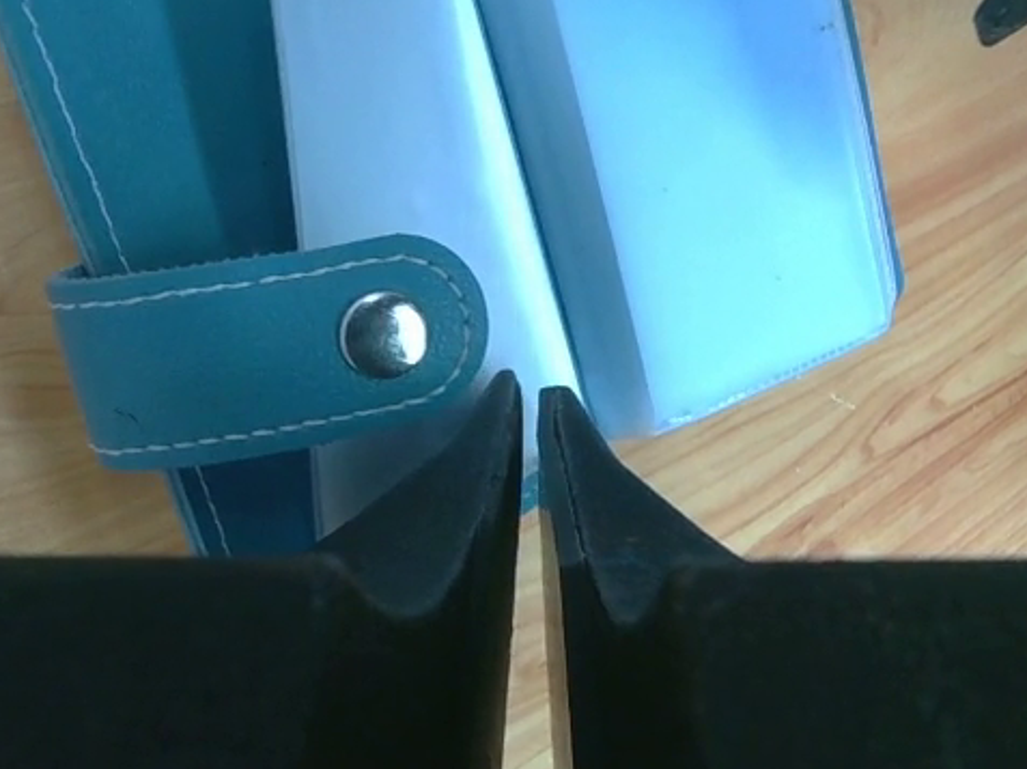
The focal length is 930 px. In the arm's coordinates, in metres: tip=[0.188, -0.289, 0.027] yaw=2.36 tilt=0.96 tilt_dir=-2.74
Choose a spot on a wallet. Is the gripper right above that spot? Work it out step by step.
Wallet: at (451, 113)
Spot straight below the gripper: (477, 386)
Error right in the picture ≈ -0.013 m
Error up in the picture ≈ 0.045 m
Picture right, in the arm's axes = (cos(yaw), sin(yaw)) = (cos(2.36), sin(2.36)) = (-0.710, 0.704)
Picture up, in the arm's axes = (-sin(yaw), cos(yaw)) = (-0.704, -0.710)
Move = error right × picture right + error up × picture up = -0.013 × (-0.710, 0.704) + 0.045 × (-0.704, -0.710) = (-0.022, -0.041) m
Target = tip + move = (0.188, -0.289) + (-0.022, -0.041) = (0.166, -0.330) m
Distance to move = √((-0.022)² + (-0.041)²) = 0.047 m
Lined up (within 0.02 m)? 0.047 ≥ 0.02, so no
